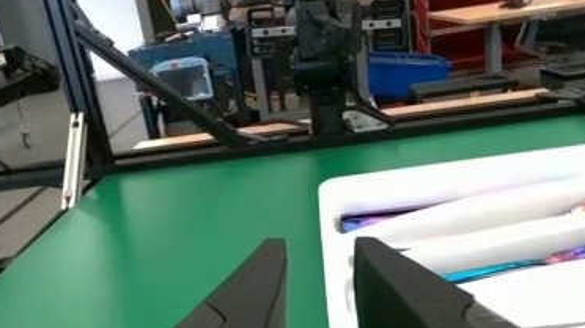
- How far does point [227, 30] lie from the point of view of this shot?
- 277.7 cm.
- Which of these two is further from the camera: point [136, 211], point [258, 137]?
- Point [258, 137].
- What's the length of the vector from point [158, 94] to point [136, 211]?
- 21.7 cm.
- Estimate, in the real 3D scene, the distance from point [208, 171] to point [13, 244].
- 254.4 cm.
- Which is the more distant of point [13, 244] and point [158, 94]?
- Point [13, 244].
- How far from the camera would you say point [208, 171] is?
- 72.1 cm.
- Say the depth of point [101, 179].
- 76.0 cm.
